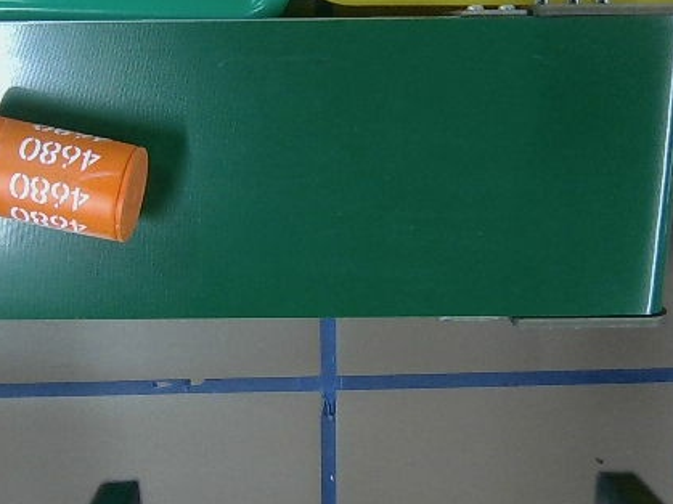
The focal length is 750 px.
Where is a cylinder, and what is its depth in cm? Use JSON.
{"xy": [53, 177], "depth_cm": 34.6}
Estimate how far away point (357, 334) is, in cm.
47.0
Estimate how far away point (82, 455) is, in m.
0.493
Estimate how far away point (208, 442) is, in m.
0.491
